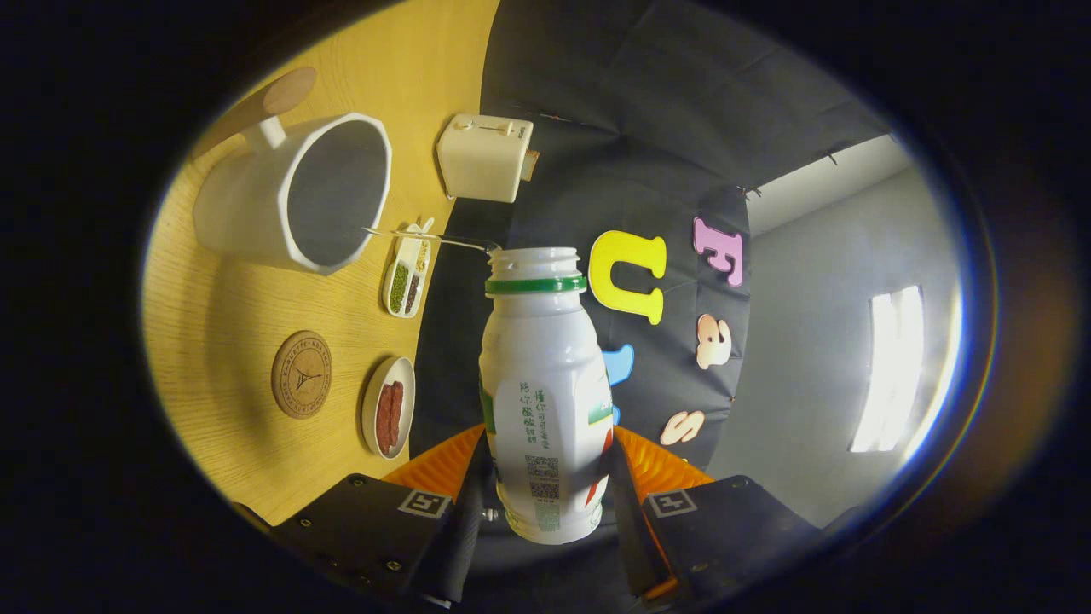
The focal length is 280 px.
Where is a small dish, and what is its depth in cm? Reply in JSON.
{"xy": [395, 369], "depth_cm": 43.5}
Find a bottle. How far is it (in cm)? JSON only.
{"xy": [547, 403], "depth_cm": 8.6}
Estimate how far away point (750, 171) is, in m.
0.786
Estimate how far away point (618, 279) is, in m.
0.862
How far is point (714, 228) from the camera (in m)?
0.960
